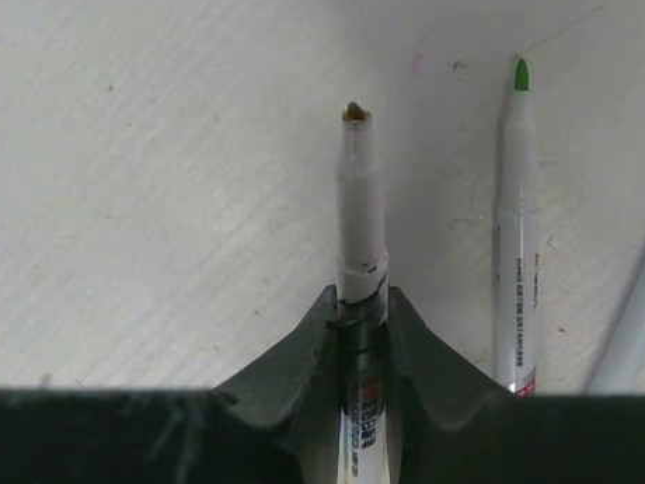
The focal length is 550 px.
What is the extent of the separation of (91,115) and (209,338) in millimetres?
69

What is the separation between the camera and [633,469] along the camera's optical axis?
3.0 cm

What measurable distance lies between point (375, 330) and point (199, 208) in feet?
0.20

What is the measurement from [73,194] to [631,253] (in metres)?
0.15

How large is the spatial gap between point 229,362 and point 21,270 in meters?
0.07

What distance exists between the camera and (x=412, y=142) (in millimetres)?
136

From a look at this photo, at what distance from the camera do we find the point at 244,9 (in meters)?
0.13

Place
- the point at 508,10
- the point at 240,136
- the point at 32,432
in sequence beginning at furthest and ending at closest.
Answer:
the point at 240,136, the point at 508,10, the point at 32,432

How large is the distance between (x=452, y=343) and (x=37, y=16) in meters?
0.14

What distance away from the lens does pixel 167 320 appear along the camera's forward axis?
0.16m

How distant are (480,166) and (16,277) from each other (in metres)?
0.14

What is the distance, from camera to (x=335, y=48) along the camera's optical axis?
0.13m

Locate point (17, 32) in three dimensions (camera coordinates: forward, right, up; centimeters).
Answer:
(14.4, -7.7, 5.3)

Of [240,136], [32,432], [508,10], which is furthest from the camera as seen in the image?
[240,136]

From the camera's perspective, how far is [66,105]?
5.82 inches

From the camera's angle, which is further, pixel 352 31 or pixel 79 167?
pixel 79 167

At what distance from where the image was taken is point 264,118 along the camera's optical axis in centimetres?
14.0

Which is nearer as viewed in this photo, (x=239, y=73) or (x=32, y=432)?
(x=32, y=432)

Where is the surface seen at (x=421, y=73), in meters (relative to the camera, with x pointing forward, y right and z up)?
(0.131, 0.024, 0.041)

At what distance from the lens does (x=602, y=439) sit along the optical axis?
32 millimetres

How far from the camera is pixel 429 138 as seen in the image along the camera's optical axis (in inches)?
5.32

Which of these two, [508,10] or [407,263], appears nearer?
[508,10]

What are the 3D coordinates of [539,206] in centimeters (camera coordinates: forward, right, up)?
(13.7, 5.6, 0.9)
